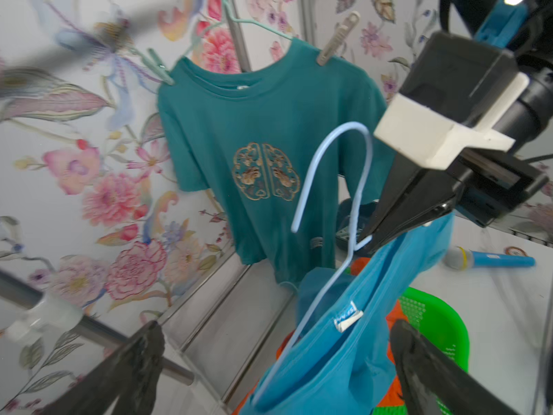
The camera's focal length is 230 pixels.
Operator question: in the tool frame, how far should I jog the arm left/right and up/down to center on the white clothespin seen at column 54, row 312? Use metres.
0.250 m to the left / 0.132 m down
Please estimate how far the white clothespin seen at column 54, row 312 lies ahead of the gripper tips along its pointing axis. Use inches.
around 4.6 in
